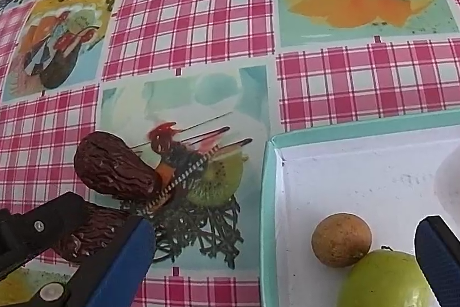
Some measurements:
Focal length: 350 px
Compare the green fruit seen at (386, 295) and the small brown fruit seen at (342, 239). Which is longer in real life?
The green fruit.
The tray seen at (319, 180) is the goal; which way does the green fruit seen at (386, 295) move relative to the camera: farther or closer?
Farther.
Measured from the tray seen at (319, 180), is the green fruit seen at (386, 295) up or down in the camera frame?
Down.
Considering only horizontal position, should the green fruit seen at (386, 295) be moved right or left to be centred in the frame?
Left.
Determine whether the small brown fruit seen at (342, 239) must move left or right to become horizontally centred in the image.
Left.
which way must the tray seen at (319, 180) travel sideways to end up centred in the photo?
Left.
